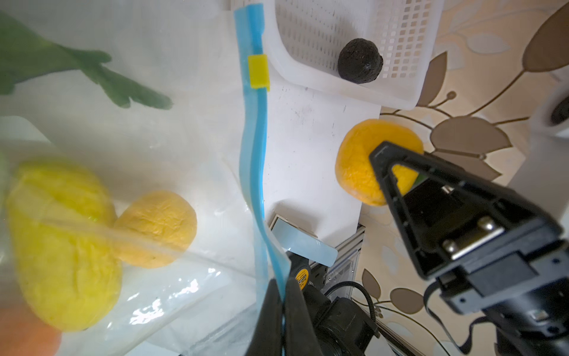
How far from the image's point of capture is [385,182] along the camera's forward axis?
0.129 metres

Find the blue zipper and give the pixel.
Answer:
(252, 154)

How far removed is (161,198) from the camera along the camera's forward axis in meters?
0.159

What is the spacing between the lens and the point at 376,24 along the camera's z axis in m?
0.358

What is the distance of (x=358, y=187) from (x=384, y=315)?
68.5cm

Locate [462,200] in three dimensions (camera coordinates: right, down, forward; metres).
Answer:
(0.119, 0.014, 0.131)

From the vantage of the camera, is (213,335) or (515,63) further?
(515,63)

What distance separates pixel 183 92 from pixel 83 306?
172mm

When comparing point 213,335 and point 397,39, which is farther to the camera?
point 397,39

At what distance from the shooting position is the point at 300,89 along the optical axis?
0.291 m

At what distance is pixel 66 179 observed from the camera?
12.7cm

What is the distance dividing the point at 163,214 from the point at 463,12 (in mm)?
649

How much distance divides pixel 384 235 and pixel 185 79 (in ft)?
2.045

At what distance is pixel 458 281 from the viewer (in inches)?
4.67

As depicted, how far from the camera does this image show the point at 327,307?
34.8 cm

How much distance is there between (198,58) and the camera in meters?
0.189

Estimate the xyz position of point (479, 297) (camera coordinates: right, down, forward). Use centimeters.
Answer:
(11.2, 6.4, 11.3)

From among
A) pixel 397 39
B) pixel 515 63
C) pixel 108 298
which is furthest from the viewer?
pixel 515 63
